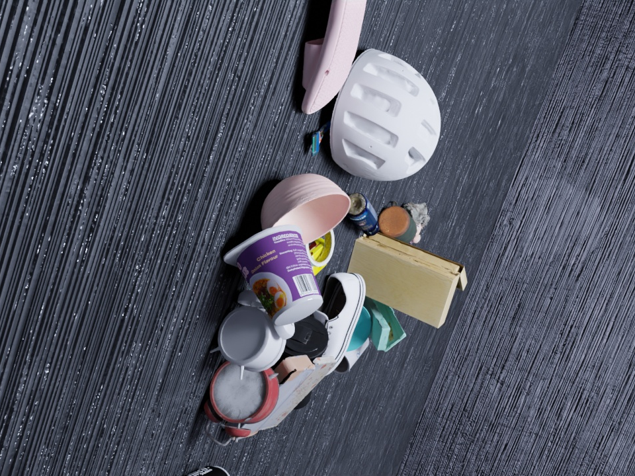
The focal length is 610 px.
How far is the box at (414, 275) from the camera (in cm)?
141.6
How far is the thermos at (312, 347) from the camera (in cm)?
124.6
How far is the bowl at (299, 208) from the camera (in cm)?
98.2
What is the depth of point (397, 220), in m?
1.460
